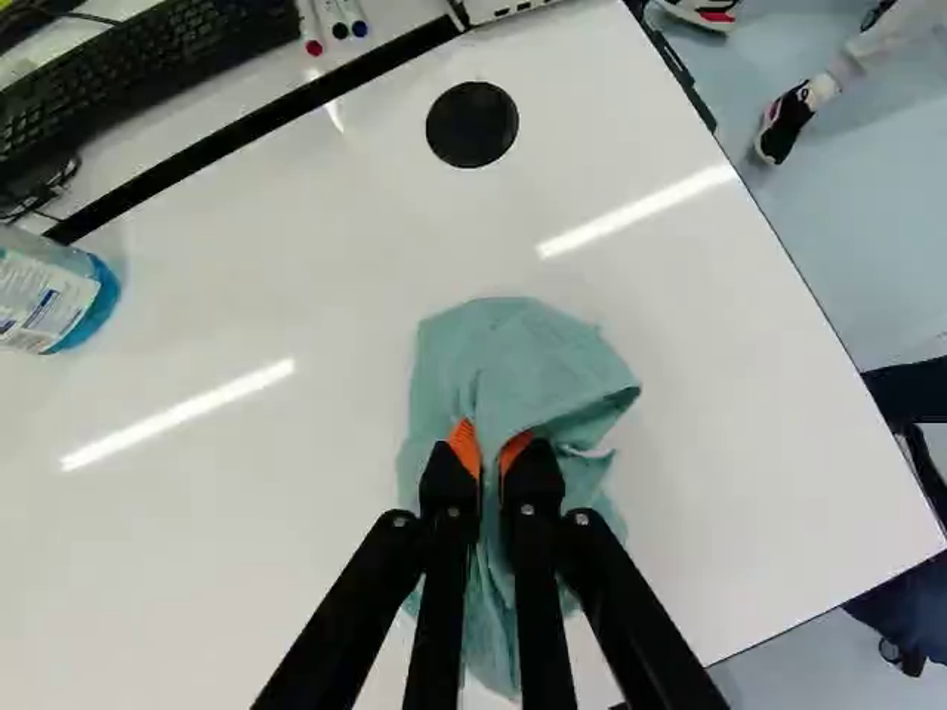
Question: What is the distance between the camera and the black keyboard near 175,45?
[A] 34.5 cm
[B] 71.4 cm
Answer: A

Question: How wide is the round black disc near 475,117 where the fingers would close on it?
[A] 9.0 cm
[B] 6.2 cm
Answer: A

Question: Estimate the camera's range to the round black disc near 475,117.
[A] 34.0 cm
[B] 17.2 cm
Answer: A

